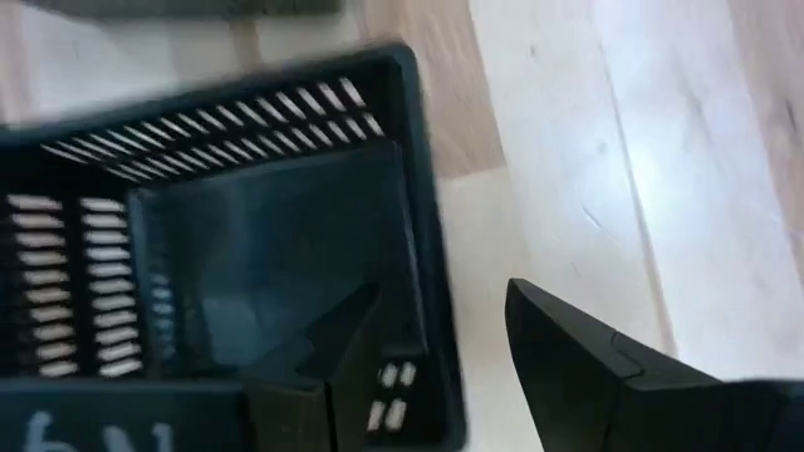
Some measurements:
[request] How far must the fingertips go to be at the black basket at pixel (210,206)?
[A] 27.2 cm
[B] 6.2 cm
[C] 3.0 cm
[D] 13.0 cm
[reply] D
